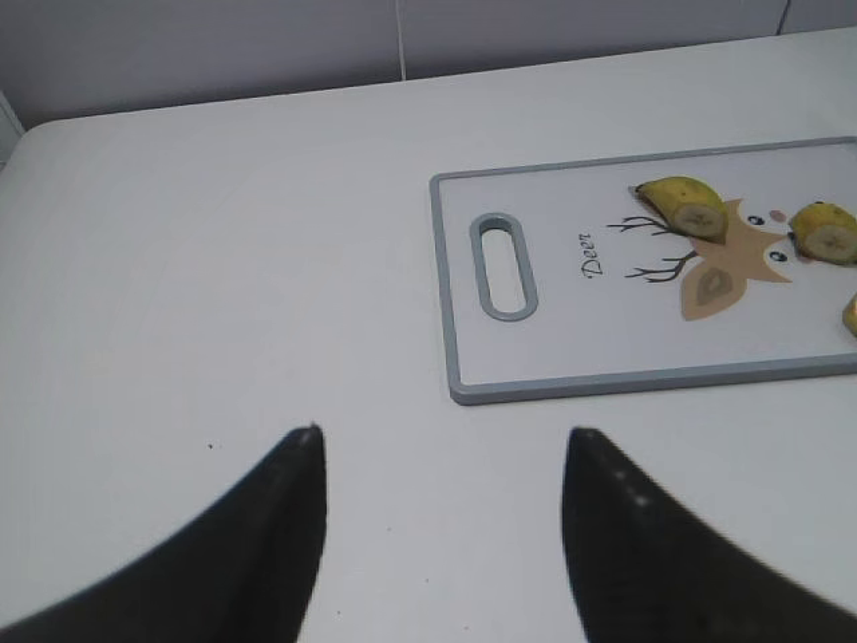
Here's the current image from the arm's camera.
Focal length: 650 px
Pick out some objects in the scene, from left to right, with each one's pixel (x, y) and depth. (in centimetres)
- white cutting board: [611, 310]; 45.0 cm
- yellow fruit piece: [688, 205]; 47.7 cm
- yellow fruit piece: [826, 232]; 45.0 cm

